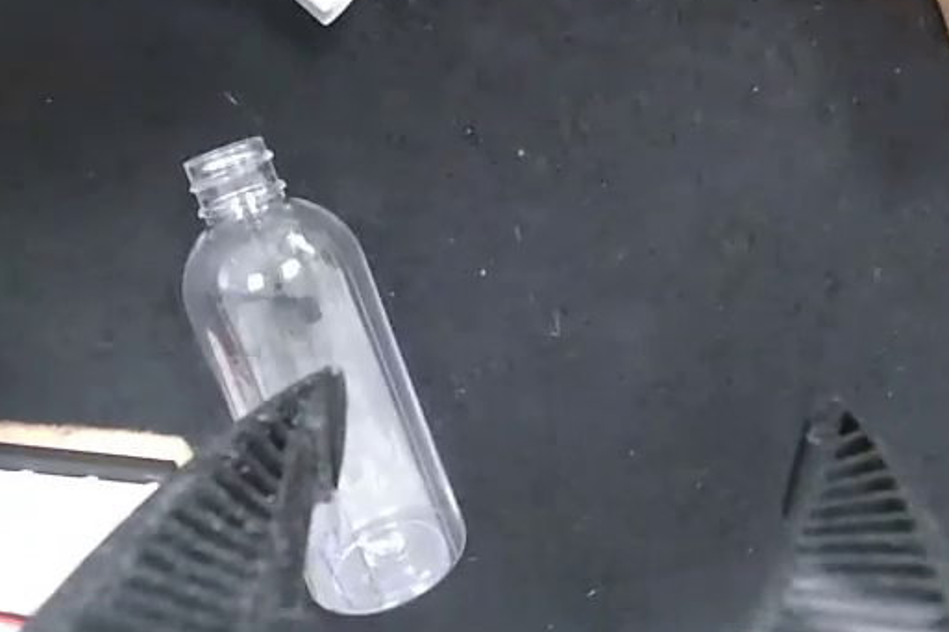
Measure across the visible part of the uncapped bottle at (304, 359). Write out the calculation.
True size ~ 11.4 cm
Edge pixels: (220, 148), (403, 603)
Size in the image = sqrt((403 - 220)**2 + (603 - 148)**2) = 490 px
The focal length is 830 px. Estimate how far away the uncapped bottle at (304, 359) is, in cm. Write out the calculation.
Depth = focal length * true size / size in the image = 830 * 11.4 / 490 = 19.3 cm
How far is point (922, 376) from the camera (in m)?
0.243
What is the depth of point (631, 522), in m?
0.239
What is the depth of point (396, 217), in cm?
20.8
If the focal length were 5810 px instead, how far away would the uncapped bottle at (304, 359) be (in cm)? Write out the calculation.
Depth = focal length * true size / size in the image = 5810 * 11.4 / 490 = 135.2 cm
